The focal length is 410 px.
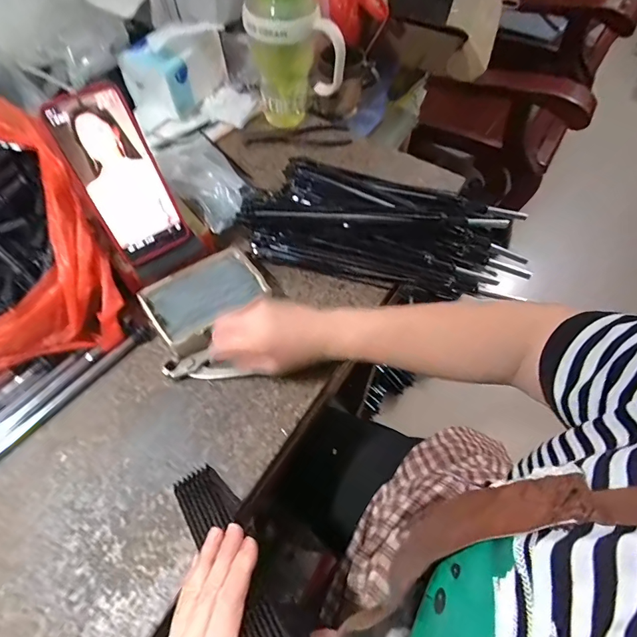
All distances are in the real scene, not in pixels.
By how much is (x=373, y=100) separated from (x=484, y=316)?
2.081ft

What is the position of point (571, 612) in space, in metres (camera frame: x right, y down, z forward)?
(0.120, 0.139, 0.195)

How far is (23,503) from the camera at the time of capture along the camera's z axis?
37.9 centimetres

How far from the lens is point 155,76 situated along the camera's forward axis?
60.9 cm

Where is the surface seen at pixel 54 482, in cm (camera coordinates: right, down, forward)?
(-24.9, 15.5, 38.9)

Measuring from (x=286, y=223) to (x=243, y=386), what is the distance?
21.4 cm

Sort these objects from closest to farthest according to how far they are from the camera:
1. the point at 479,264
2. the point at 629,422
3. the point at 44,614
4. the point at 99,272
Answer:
1. the point at 629,422
2. the point at 44,614
3. the point at 99,272
4. the point at 479,264

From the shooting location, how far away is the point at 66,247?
404 millimetres

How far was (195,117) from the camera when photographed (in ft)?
2.240

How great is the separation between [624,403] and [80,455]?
457 mm

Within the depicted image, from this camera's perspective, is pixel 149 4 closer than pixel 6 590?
No

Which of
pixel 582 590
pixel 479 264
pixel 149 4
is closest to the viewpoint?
pixel 582 590

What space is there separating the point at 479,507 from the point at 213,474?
247 mm

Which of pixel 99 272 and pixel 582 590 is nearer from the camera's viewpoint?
pixel 582 590

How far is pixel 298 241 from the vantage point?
0.531 m

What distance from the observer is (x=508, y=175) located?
1425 mm

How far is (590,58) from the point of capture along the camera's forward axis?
1690 mm

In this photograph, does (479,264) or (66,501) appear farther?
(479,264)

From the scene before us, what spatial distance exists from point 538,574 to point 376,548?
24.9 cm

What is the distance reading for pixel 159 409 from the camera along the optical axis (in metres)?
0.431

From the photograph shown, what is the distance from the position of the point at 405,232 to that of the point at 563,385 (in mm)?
292

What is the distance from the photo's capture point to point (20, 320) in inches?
15.45

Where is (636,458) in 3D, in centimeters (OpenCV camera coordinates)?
(17.1, 7.5, 22.1)
